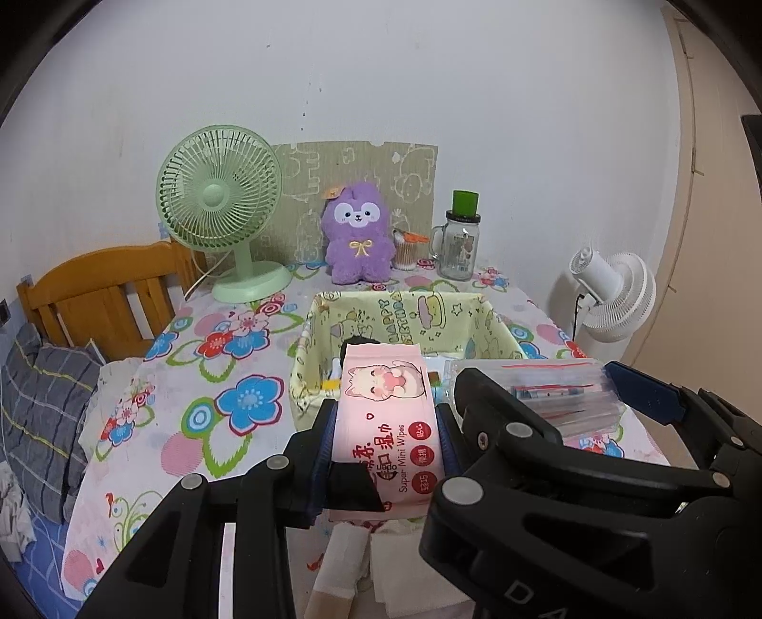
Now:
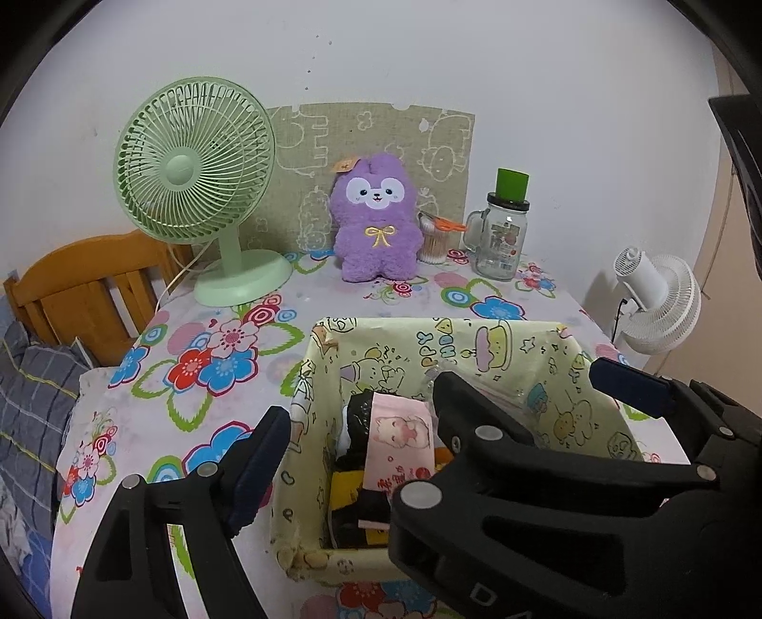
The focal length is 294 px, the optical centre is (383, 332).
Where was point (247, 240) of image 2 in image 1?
[254, 254]
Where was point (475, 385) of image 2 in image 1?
[422, 339]
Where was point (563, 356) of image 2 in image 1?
[482, 315]
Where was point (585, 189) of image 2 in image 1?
[539, 201]
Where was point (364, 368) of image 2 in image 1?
[346, 327]
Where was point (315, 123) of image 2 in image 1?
[309, 158]
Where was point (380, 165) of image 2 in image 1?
[360, 192]
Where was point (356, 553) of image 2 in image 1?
moved
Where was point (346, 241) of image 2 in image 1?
[334, 252]
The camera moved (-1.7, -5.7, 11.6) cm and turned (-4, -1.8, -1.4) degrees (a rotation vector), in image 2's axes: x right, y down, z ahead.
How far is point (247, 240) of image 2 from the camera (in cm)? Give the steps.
In image 1: (254, 254)
Lens distortion: too large to triangulate
Depth ≈ 51.1 cm
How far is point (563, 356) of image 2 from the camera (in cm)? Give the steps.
In image 1: (482, 315)
Lens distortion: too large to triangulate
Depth ≈ 19.5 cm
